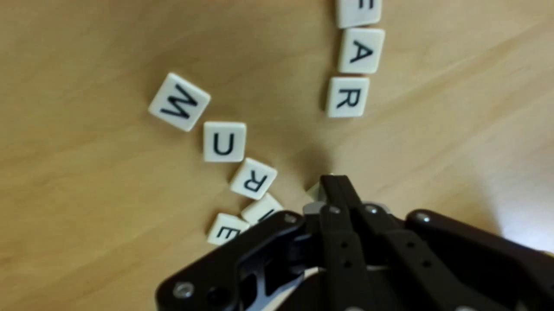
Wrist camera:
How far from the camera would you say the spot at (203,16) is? Roughly 11.8 centimeters
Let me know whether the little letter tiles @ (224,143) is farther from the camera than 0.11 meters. Yes
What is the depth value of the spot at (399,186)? Roughly 19.1 centimeters
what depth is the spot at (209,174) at Roughly 15.2 centimeters
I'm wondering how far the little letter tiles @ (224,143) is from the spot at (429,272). Roughly 9.3 centimeters
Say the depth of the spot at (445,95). Roughly 16.6 centimeters
